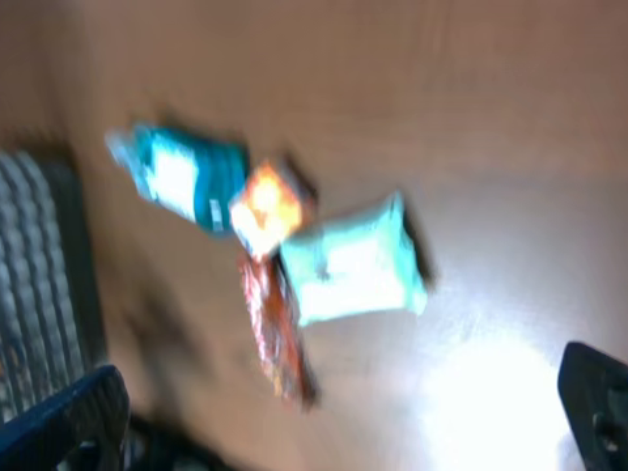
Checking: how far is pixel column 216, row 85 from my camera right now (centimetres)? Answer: 41.8 cm
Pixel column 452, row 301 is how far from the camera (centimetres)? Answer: 33.6 cm
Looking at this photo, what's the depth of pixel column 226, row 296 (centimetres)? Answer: 47.8 cm
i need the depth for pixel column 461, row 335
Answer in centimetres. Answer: 33.9 cm
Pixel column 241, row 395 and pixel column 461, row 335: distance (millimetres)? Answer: 286 mm
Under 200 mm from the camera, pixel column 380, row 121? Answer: Nope
